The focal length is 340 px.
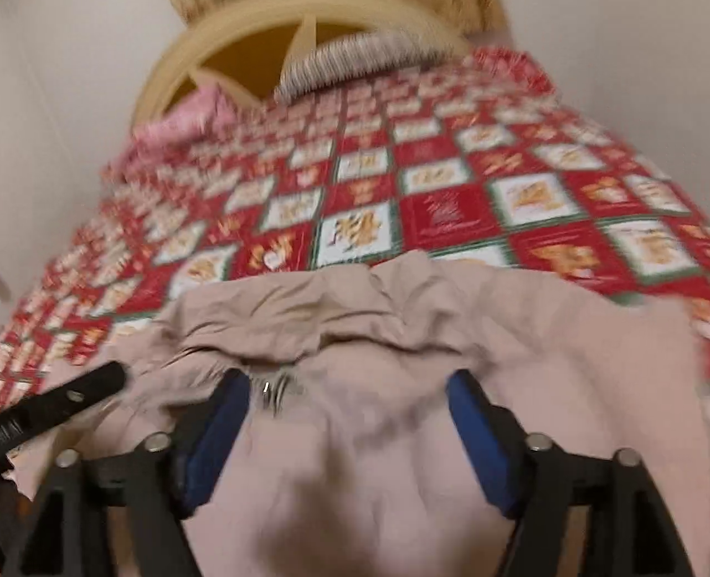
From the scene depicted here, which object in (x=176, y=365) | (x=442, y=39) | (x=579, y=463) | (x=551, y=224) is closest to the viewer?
(x=579, y=463)

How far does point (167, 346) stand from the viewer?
246 millimetres

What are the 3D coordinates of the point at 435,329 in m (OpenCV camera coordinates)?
(0.052, 0.026, 0.212)

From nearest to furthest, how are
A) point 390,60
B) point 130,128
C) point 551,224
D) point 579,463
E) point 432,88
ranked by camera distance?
point 579,463
point 551,224
point 432,88
point 390,60
point 130,128

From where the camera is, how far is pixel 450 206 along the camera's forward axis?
35.6 cm

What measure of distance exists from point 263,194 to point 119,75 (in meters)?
1.622

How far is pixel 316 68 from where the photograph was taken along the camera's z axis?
1010 millimetres

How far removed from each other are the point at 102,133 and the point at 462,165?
2.030 meters

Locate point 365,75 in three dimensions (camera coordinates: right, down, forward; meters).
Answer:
(0.043, -0.741, 1.011)

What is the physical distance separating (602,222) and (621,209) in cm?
4.5

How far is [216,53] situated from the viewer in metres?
1.187

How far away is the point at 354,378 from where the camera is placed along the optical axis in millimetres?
197

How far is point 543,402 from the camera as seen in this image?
0.513 feet

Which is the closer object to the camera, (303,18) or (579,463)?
(579,463)

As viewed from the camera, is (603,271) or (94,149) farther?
(94,149)

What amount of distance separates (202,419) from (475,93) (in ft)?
2.757

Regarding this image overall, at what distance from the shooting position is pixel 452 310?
0.216m

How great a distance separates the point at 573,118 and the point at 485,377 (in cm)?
59.9

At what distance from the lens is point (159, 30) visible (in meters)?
1.089

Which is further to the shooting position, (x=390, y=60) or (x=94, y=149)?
(x=94, y=149)

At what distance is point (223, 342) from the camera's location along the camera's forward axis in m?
0.231

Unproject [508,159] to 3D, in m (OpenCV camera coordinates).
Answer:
(0.207, -0.173, 0.399)

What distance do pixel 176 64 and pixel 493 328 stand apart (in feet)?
5.771
